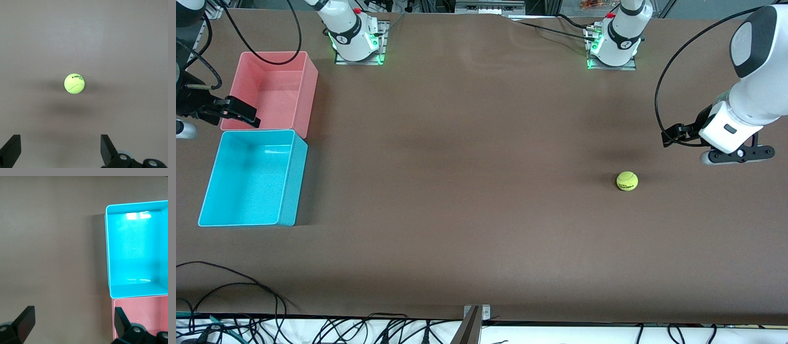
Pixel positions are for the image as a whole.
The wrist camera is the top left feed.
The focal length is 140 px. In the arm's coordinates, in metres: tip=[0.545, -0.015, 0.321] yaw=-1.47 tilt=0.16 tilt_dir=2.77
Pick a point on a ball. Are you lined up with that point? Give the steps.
Ball: pixel (74, 83)
Going straight down, the gripper lands at: (72, 86)
Error right in the image ≈ 0.007 m
Error up in the image ≈ 0.009 m
Image right, in the arm's axes = (cos(yaw), sin(yaw)) = (cos(-1.47), sin(-1.47)) = (0.101, -0.995)
Image up, in the arm's axes = (-sin(yaw), cos(yaw)) = (0.995, 0.101)
Move = error right * image right + error up * image up = 0.007 * (0.101, -0.995) + 0.009 * (0.995, 0.101) = (0.010, -0.006) m
Target = tip + move = (0.545, -0.015) + (0.010, -0.006) = (0.555, -0.021) m
Length of the move = sqrt(0.010^2 + (-0.006)^2) = 0.012 m
Lined up (within 0.02 m)? 0.012 < 0.02, so yes
